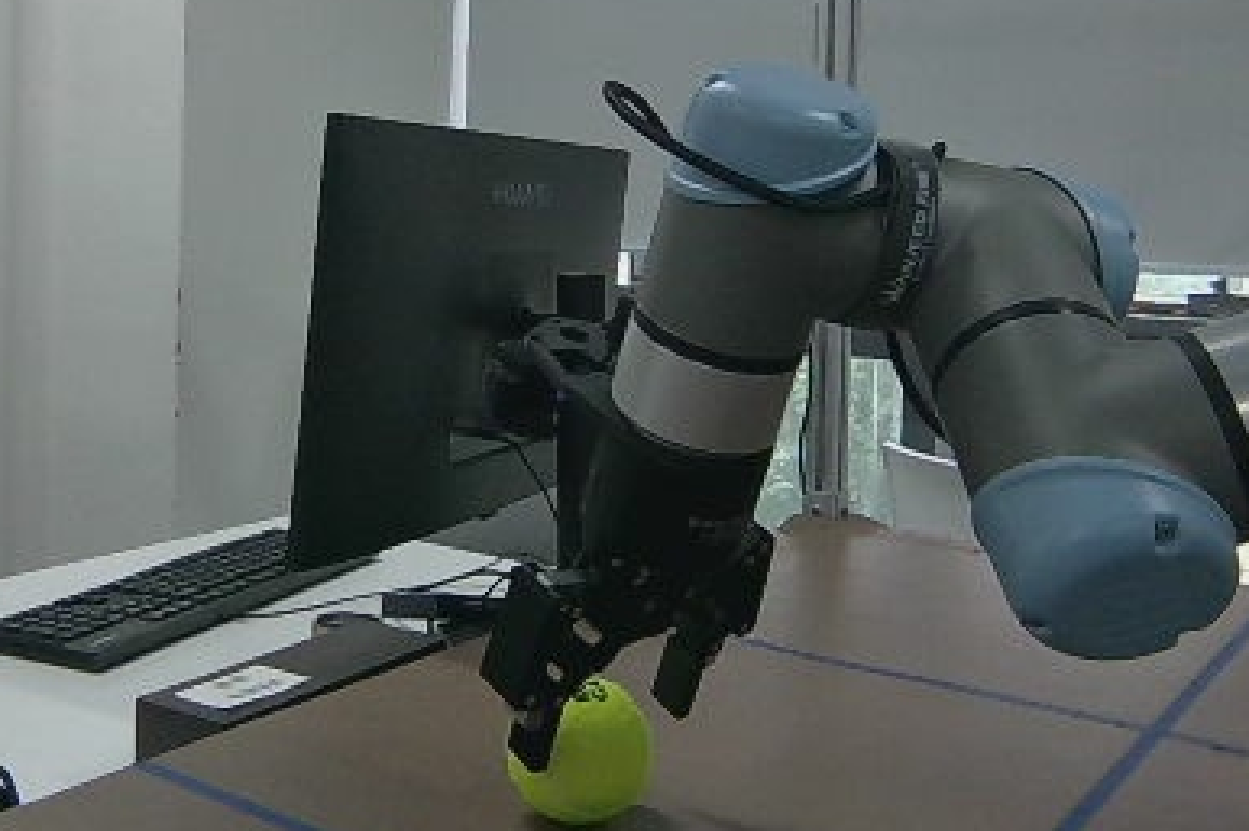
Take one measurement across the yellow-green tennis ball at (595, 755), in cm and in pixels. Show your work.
Actual size ~ 6.6 cm
Edges: (535, 810), (642, 712)
Size in the image = sqrt((642 - 535)**2 + (810 - 712)**2) = 145 px
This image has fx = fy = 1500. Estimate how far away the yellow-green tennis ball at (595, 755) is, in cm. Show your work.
Distance from the camera = focal length * actual size / size in the image = 1500 * 6.6 / 145 = 68.3 cm
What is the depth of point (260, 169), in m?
2.557
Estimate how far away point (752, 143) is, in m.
0.543
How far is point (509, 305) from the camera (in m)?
1.260
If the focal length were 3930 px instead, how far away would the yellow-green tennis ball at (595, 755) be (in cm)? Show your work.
Distance from the camera = focal length * actual size / size in the image = 3930 * 6.6 / 145 = 178.9 cm
